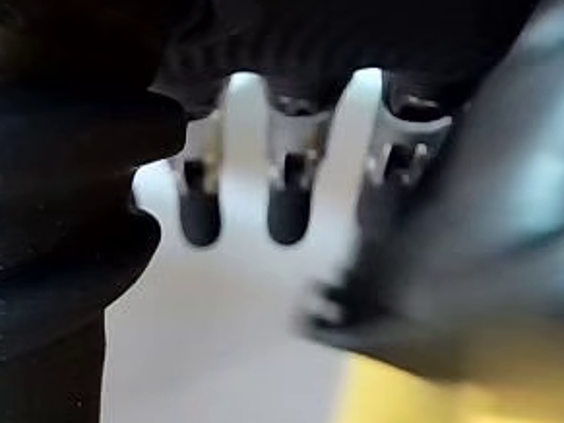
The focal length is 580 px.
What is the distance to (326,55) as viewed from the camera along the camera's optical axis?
0.102 metres

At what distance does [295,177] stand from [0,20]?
13.1cm

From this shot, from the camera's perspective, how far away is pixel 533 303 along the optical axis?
0.453 ft

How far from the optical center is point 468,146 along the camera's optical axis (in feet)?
0.550

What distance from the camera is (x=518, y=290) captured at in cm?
14.0

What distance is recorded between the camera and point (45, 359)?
0.247 feet

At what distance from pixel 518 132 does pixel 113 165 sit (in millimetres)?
118

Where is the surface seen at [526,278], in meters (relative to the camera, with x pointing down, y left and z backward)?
(0.016, -0.054, -0.138)

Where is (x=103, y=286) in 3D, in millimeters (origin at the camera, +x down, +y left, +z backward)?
(9, 22, -71)

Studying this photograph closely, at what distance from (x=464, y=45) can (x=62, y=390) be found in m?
0.086

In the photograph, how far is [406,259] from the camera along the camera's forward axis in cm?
16.1

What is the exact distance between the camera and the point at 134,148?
69 mm

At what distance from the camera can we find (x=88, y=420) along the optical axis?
0.088m

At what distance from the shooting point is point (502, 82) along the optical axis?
15.9cm

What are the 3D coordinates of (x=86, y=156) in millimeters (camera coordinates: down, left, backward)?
(-6, 21, -63)

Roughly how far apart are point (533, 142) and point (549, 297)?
0.128 feet
